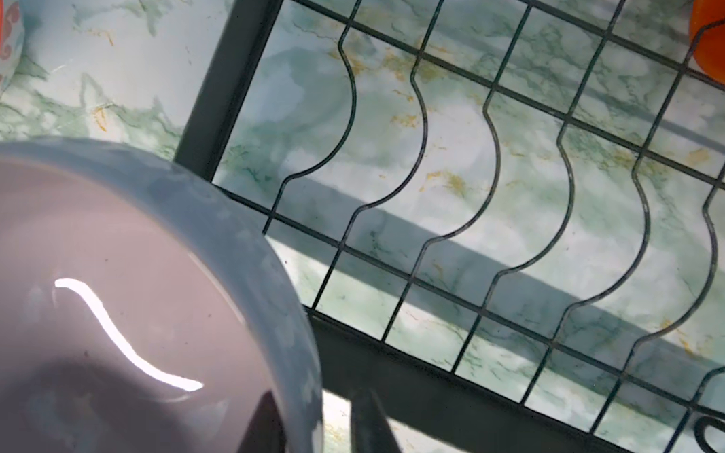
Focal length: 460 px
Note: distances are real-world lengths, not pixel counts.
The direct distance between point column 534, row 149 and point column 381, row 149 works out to seven centimetres.
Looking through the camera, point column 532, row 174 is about twenty-four centimetres away.
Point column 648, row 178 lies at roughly twenty-four centimetres from the camera.
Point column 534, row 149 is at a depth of twenty-four centimetres.
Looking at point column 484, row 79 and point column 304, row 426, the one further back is point column 484, row 79.
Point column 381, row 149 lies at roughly twenty-three centimetres from the camera.
